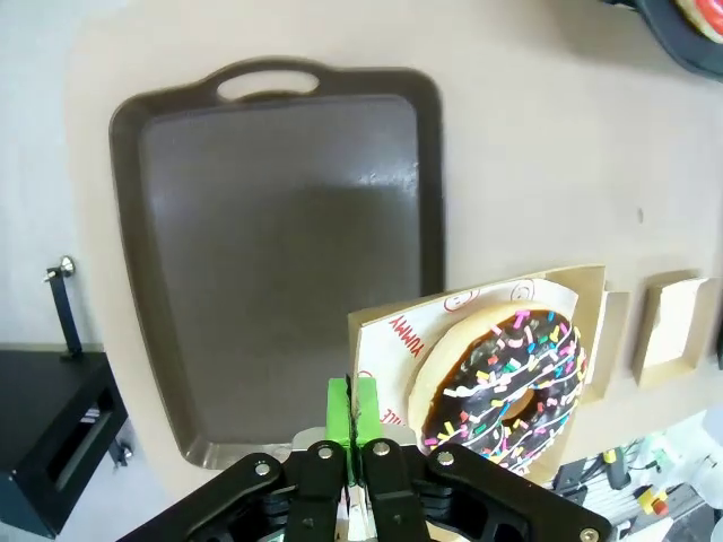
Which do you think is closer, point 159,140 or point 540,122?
point 159,140

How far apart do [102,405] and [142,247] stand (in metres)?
1.158

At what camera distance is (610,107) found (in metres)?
0.350

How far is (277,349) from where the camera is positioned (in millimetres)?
390

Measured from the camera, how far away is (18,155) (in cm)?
100.1

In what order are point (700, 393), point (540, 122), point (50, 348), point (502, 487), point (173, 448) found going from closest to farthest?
point (502, 487) < point (540, 122) < point (173, 448) < point (700, 393) < point (50, 348)

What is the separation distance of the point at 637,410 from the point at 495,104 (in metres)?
0.477

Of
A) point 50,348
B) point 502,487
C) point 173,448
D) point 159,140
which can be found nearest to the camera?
point 502,487

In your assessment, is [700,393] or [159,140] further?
[700,393]

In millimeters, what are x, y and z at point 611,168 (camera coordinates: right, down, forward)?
(268, -115, 369)

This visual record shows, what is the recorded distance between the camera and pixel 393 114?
1.100 ft

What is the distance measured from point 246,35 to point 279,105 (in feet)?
0.242

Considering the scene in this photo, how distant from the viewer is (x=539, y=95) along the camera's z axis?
1.122 ft

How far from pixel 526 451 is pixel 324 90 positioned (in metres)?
0.302

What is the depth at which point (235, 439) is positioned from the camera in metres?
0.420

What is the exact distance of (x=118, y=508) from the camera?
57.23 inches

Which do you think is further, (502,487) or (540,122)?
(540,122)

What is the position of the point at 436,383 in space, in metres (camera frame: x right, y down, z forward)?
(0.029, 0.041, 0.150)

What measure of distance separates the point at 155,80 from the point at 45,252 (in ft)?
3.976

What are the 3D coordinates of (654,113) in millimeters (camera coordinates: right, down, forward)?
(335, -186, 354)

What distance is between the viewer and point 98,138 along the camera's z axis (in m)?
0.316

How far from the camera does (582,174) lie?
36.9 cm

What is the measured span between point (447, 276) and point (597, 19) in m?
0.326
